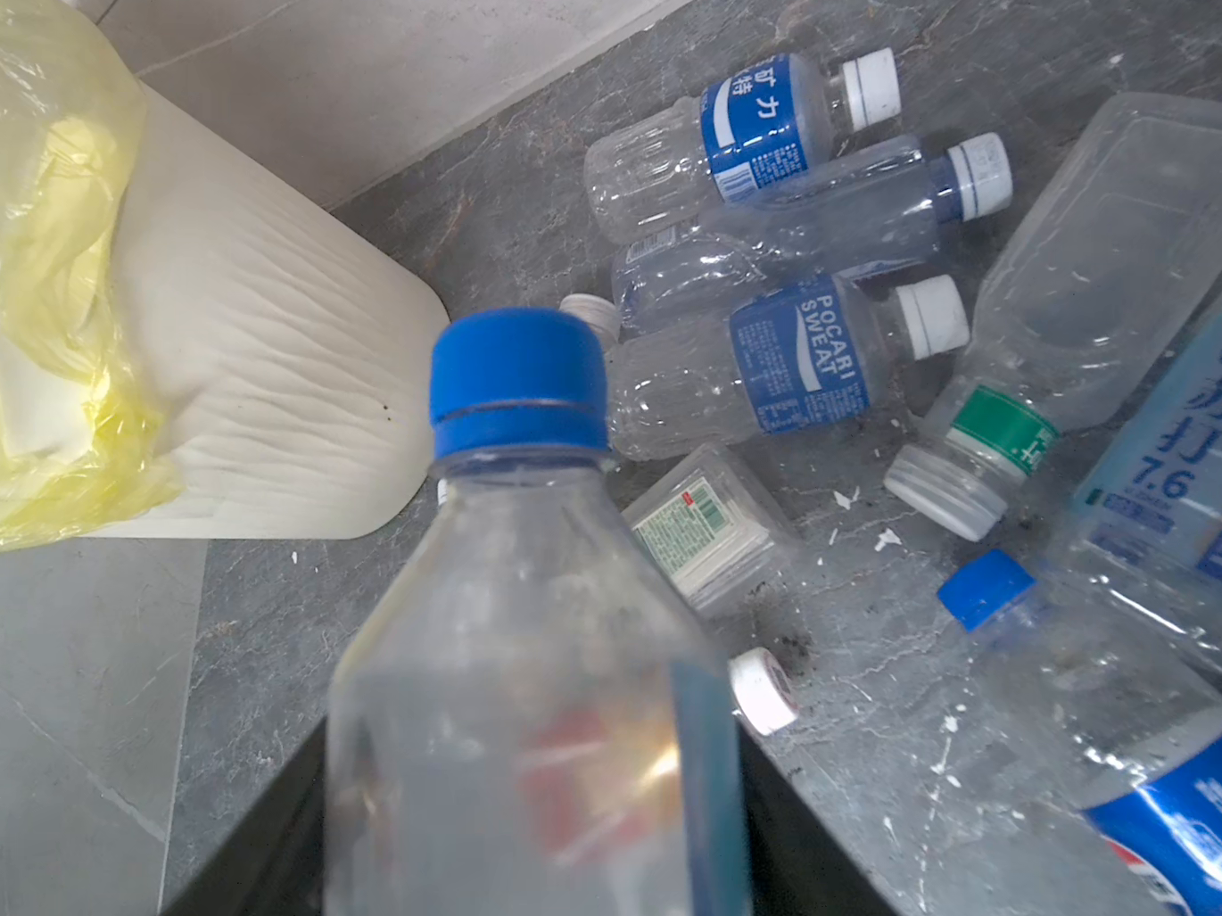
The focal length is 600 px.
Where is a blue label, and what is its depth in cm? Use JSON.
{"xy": [805, 382], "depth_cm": 26.2}
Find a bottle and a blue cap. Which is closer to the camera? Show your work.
Bottle: pixel (1168, 181), depth ≈ 20.9 cm
Blue cap: pixel (495, 370), depth ≈ 8.0 cm
Comparison: 8.0 < 20.9
Closer to the camera: blue cap
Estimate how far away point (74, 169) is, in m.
0.231
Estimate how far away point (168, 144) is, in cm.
28.9
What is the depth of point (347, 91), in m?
0.518
